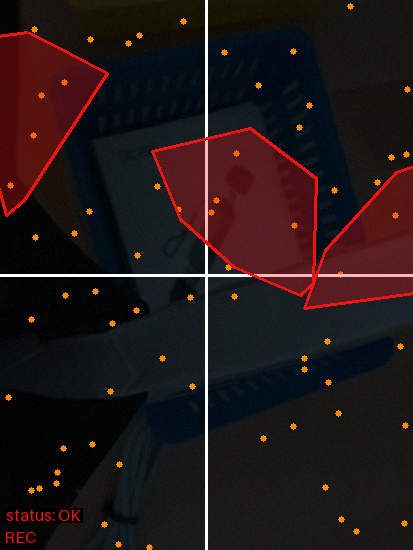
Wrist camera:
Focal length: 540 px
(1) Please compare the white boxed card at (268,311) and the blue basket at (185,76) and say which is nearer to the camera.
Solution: The white boxed card
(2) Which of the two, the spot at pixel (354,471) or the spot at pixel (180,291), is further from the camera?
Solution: The spot at pixel (354,471)
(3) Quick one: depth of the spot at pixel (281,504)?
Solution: 28.5 cm
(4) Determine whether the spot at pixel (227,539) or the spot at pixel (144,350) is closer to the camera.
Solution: The spot at pixel (144,350)
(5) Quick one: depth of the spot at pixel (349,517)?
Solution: 29.4 cm
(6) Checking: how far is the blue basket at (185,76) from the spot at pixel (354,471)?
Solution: 22.6 cm
